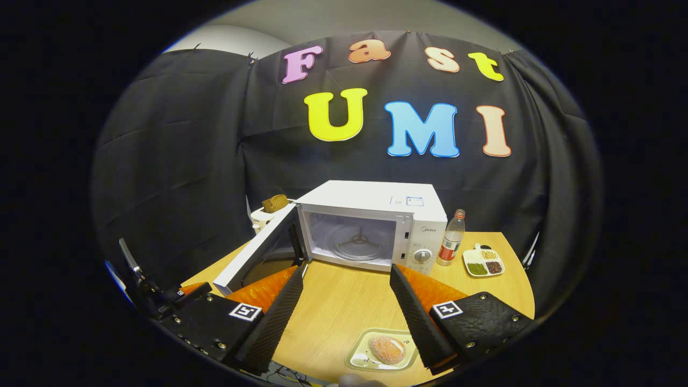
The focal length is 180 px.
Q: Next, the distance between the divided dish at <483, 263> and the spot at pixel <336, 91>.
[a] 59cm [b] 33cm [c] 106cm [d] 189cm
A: c
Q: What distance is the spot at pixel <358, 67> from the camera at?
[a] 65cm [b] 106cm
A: a
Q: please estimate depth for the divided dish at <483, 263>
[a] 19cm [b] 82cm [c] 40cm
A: c
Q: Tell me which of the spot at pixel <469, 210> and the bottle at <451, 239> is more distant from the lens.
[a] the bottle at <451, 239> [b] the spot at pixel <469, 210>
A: b
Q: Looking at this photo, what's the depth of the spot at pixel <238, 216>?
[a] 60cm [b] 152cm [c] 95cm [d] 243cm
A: c
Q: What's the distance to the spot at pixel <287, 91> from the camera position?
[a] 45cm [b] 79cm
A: b
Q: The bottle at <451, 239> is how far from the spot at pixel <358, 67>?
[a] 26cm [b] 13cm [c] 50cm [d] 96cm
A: d
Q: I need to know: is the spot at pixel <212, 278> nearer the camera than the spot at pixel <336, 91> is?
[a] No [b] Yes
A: b
